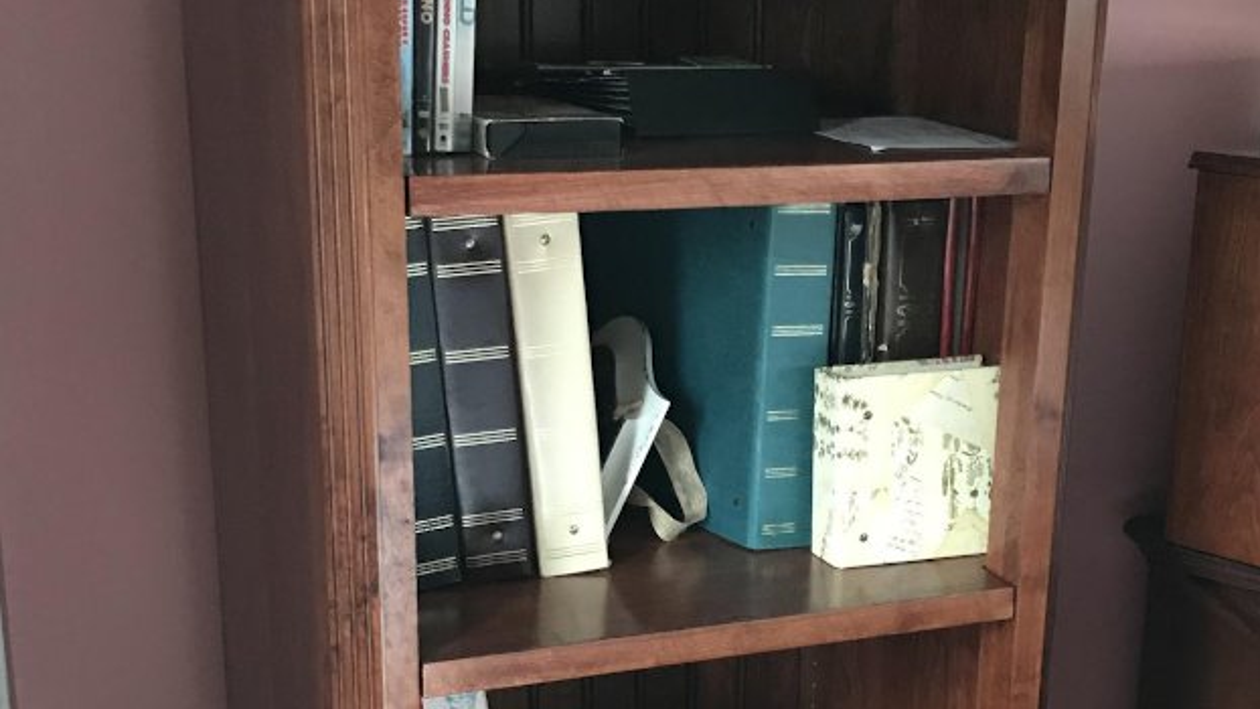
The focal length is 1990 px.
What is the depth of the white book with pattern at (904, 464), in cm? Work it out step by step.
Endpoints: (904, 362), (904, 565)
True size ≈ 15.2 cm
Size in the image = 565 - 362 = 203 px
Depth = focal length · true size / size in the image = 1990 · 15.2 / 203 = 149.0 cm
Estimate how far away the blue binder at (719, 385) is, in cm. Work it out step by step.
Endpoints: (744, 208), (744, 550)
True size ≈ 25.9 cm
Size in the image = 550 - 208 = 342 px
Depth = focal length · true size / size in the image = 1990 · 25.9 / 342 = 150.7 cm
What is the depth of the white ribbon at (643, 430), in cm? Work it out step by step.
Endpoints: (639, 322), (659, 539)
True size ≈ 17.1 cm
Size in the image = √((659 - 639)² + (539 - 322)²) = 218 px
Depth = focal length · true size / size in the image = 1990 · 17.1 / 218 = 156.1 cm
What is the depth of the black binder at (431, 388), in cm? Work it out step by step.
Endpoints: (426, 223), (440, 587)
True size ≈ 25.2 cm
Size in the image = √((440 - 426)² + (587 - 223)²) = 364 px
Depth = focal length · true size / size in the image = 1990 · 25.2 / 364 = 137.8 cm
